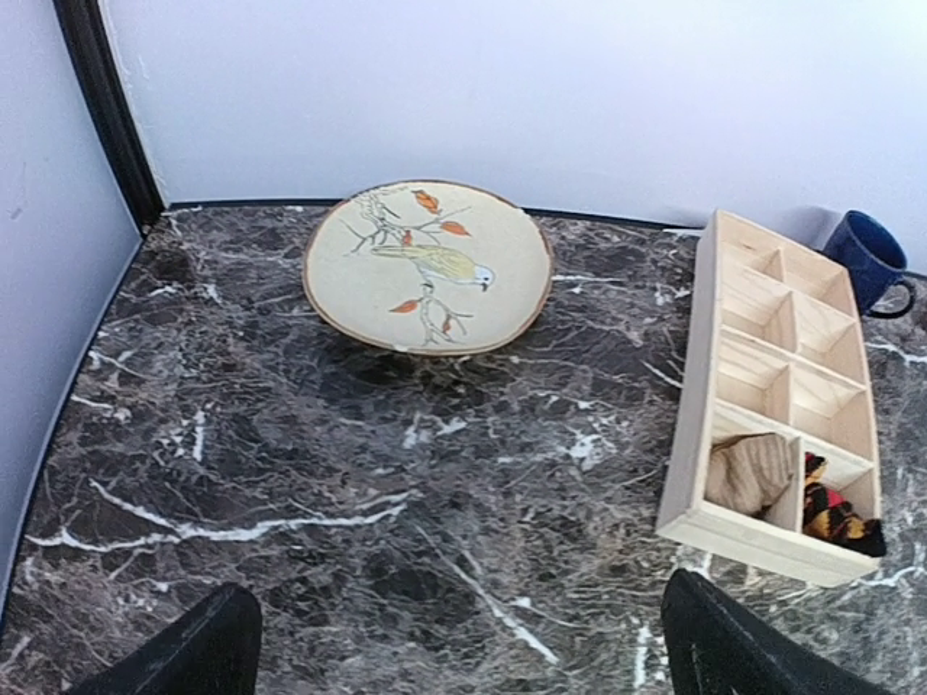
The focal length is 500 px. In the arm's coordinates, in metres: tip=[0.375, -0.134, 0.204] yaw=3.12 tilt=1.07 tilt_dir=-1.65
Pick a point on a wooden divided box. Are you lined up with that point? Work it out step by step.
Wooden divided box: at (777, 355)
Going straight down, the gripper lands at: (427, 652)
Error right in the image ≈ 0.262 m
Error up in the image ≈ 0.180 m
Image right, in the arm's axes = (cos(yaw), sin(yaw)) = (cos(3.12), sin(3.12)) = (-1.000, 0.022)
Image up, in the arm's axes = (-sin(yaw), cos(yaw)) = (-0.022, -1.000)
Move = error right * image right + error up * image up = 0.262 * (-1.000, 0.022) + 0.180 * (-0.022, -1.000) = (-0.266, -0.174) m
Goal = tip + move = (0.375, -0.134) + (-0.266, -0.174) = (0.109, -0.308) m
Length of the move = sqrt((-0.266)^2 + (-0.174)^2) = 0.318 m
Lined up (within 0.02 m)? 0.318 >= 0.02, so no
